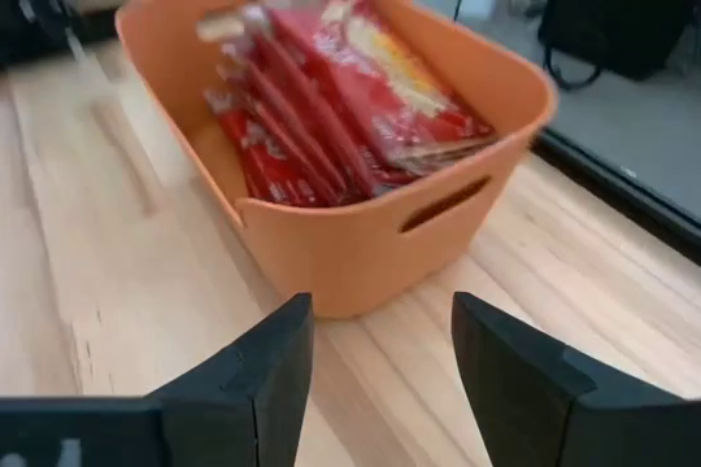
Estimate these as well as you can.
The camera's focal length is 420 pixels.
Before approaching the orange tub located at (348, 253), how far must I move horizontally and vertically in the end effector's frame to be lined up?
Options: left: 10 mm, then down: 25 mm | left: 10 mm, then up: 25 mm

left: 10 mm, then down: 25 mm

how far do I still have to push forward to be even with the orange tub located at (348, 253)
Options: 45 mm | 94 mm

94 mm

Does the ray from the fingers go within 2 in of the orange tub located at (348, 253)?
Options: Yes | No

Yes

